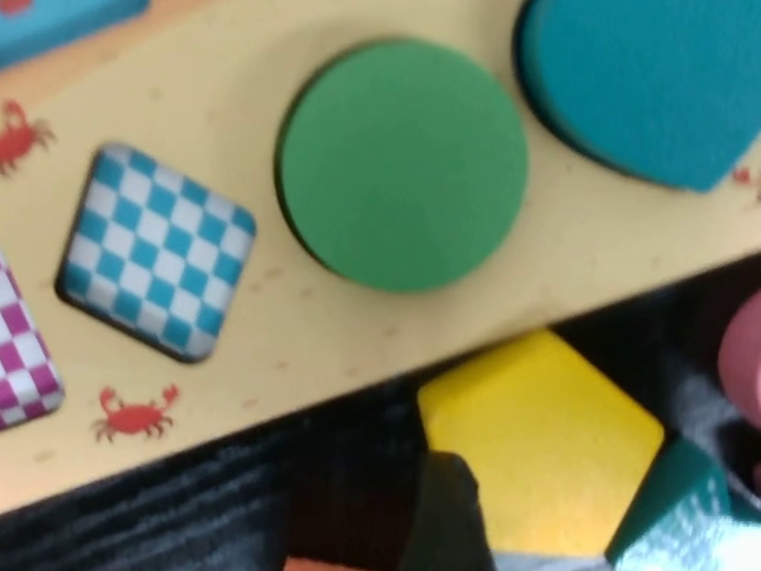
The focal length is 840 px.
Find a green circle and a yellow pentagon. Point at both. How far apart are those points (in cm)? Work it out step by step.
Green circle: at (403, 150), depth ≈ 12.7 cm
Yellow pentagon: at (559, 447), depth ≈ 13.6 cm
Gap in the image plane ≈ 5.3 cm
Depth gap = 13.6 − 12.7 = 0.9 cm
Straight-line distance = √(gap in the image plane² + depth gap²) = √(5.3² + 0.9²) = 5.4 cm
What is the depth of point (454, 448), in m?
0.135
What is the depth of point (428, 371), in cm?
14.1
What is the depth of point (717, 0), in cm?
12.4
